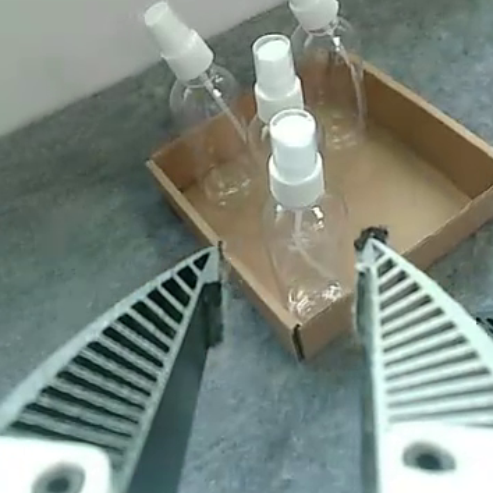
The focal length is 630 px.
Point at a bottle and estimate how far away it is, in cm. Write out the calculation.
Location: (204, 99)
Edges: (172, 110), (240, 90)
Span in the image = √((240 − 172)² + (110 − 90)²) = 71 px
Real span ≈ 4.1 cm
Distance = focal length × real span ÷ span in the image = 630 × 4.1 ÷ 71 = 36.4 cm
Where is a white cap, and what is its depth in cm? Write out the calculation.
Location: (188, 53)
Edges: (150, 6), (201, 74)
Span in the image = √((201 − 150)² + (74 − 6)²) = 85 px
Real span ≈ 4.3 cm
Distance = focal length × real span ÷ span in the image = 630 × 4.3 ÷ 85 = 31.9 cm
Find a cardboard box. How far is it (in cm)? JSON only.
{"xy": [424, 178], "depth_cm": 39.4}
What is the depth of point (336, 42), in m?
0.361
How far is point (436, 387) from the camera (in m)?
0.087
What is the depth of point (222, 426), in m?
0.322
